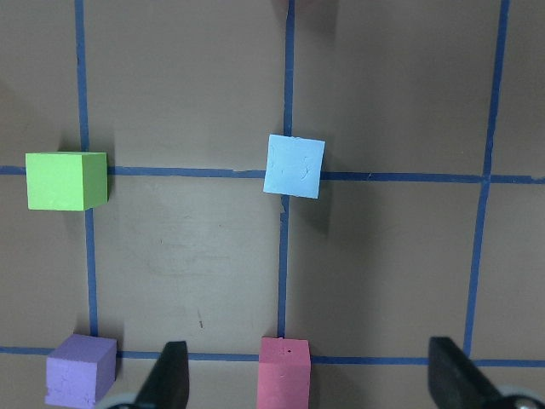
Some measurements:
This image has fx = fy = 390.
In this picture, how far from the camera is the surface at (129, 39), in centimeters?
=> 45.0 centimeters
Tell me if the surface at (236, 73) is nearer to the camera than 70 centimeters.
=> Yes
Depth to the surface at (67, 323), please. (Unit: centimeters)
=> 50.6 centimeters
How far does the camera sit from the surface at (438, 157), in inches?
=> 18.4 inches
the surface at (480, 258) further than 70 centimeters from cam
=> No
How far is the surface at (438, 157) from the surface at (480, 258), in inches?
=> 5.4 inches
